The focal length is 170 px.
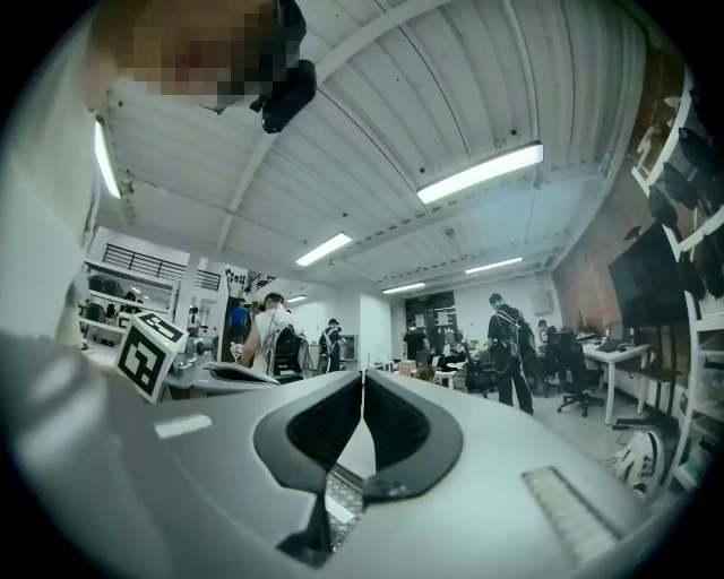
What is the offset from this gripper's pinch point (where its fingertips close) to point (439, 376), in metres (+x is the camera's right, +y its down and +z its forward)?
(0.945, 1.075, 1.820)

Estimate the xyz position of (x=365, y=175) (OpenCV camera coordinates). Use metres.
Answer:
(0.002, -1.186, 1.615)

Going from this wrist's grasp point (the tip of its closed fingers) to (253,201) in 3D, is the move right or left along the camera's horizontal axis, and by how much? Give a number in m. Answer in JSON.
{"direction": "left", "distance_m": 1.429}

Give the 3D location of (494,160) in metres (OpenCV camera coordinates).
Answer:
(0.997, -0.987, 0.937)

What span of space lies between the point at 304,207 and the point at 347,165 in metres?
0.852

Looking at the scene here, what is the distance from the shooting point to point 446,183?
1250mm

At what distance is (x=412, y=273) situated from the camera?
14.190 ft

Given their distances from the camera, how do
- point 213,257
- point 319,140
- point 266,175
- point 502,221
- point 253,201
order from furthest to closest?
point 213,257 → point 502,221 → point 253,201 → point 266,175 → point 319,140

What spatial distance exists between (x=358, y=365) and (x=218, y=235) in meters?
3.939

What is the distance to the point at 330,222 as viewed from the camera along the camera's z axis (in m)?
2.374

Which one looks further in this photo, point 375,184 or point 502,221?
point 502,221

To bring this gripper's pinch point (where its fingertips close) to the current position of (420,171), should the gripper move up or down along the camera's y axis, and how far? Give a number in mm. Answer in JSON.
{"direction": "up", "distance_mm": 1266}

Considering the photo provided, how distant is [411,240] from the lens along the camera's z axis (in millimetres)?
2872

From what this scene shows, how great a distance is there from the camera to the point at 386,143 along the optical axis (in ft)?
4.112

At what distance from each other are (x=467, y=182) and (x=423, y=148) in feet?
1.716

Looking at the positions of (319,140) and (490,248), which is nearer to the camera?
(319,140)

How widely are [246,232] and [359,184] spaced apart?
2042mm

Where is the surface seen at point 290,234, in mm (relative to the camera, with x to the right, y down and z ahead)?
(-1252, -878, 2617)

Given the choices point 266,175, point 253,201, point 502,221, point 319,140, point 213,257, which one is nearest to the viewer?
point 319,140

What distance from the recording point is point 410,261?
3711 millimetres

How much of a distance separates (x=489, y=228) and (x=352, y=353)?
152.97 inches

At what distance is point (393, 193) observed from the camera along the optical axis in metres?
1.866

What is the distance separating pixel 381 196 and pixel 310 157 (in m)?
0.914

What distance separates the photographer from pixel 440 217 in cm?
202.3

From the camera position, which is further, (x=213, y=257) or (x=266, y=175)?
(x=213, y=257)

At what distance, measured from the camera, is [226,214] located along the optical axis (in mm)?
1707

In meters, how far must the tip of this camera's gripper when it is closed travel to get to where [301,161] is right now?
1.928
